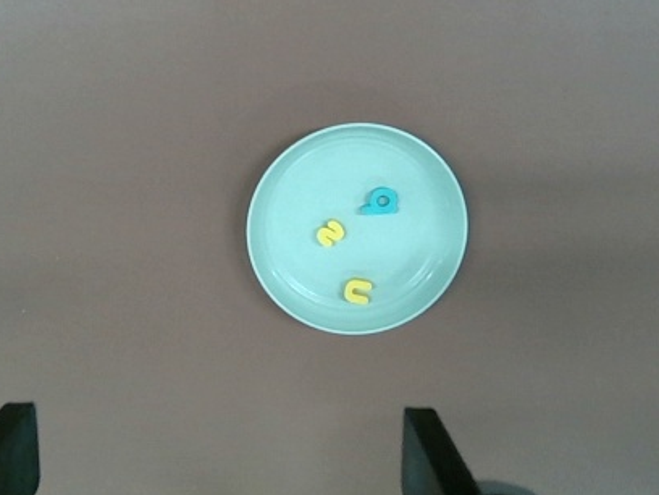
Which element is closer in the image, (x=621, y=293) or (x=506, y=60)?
(x=506, y=60)

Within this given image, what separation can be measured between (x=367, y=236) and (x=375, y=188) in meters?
0.05

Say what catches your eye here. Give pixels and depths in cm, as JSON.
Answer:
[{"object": "green plate", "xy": [402, 264], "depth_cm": 60.3}]

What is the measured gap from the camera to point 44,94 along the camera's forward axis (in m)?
0.53

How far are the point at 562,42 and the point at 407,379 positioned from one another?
34.7cm

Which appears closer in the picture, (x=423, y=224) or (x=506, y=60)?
(x=506, y=60)

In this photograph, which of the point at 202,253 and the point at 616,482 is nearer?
the point at 202,253

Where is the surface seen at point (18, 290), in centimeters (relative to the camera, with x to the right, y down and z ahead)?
(-30.2, 4.2, 58.6)

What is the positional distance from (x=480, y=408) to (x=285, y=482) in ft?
0.71

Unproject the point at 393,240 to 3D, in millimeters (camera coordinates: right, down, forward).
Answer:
(58, -8, 595)

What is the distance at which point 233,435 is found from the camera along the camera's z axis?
653 mm

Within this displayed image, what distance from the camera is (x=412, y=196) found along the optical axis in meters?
0.58

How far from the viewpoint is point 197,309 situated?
606 mm

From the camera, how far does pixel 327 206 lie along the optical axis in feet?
1.90

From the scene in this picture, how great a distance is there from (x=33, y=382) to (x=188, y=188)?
0.855 ft

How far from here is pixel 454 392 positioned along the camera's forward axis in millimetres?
655

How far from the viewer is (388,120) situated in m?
0.56

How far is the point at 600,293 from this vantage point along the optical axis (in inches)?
24.84
